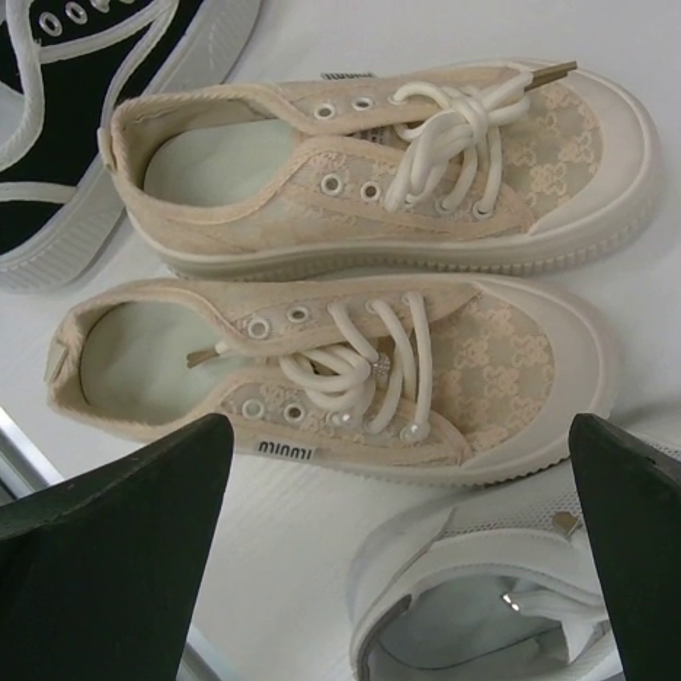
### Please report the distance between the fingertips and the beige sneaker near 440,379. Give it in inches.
3.5 in.

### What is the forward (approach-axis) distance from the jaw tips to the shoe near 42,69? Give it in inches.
6.4 in.

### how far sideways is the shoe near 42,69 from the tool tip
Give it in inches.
5.9 in left.

